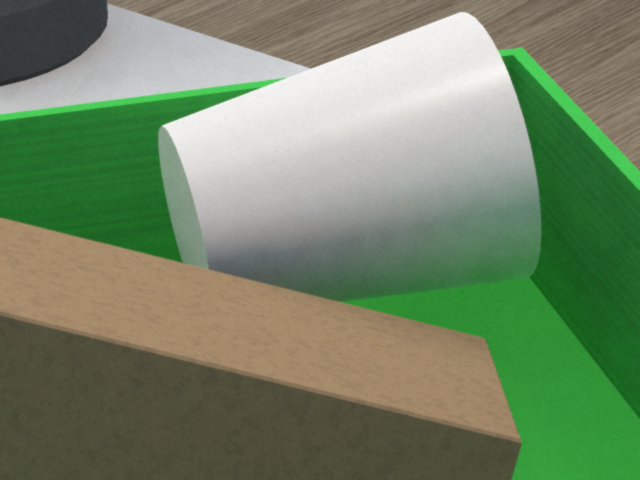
1. If I'm looking through this camera, how far away is the cup at [364, 173] (cm)? A rough figure will do.
68
2. Which is farther from the spot the photo was taken from, the surface at [192, 81] or the surface at [346, 46]?
surface at [346, 46]
3. Distance of the surface at [634, 10] from the lens (cm)? A rough figure will do.
311
4. Q: distance between the surface at [463, 85] and the cup at [364, 173] (cm)? A rough figure will do.
4
5. whether the surface at [639, 113] is farther from the viewer than the surface at [463, 85]
Reply YES or NO.
YES
6. Work out how far the surface at [452, 397] is from the camera's viewpoint. (Unit: cm) A rough figure will do.
60
